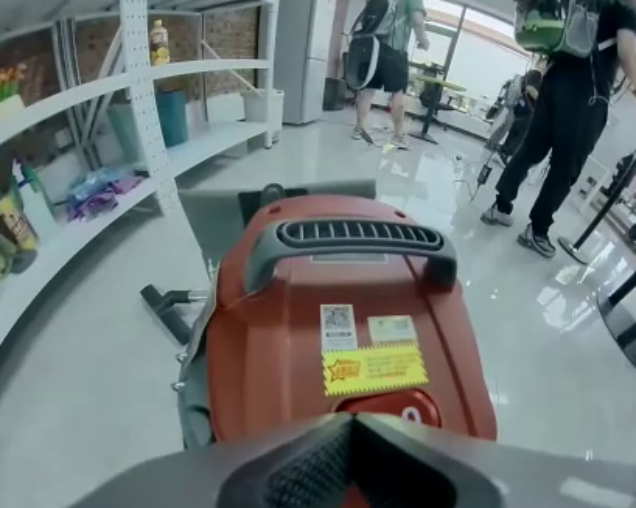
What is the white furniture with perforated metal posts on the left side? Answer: A shelving unit
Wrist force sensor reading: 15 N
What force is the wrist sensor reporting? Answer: 15 N
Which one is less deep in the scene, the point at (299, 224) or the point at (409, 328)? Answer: The point at (409, 328) is closer.
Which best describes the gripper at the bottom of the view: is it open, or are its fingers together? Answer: The gripper looks closed, with its finger tips together.
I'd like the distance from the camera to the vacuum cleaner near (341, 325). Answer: The camera is 12.9 cm from the vacuum cleaner near (341, 325).
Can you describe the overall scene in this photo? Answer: A large red machine with a grey handle sits on a shiny, pale floor in front of the gripper. White metal shelves holding bottles and other items stand on the left. Two people wearing backpacks are further back in the room.
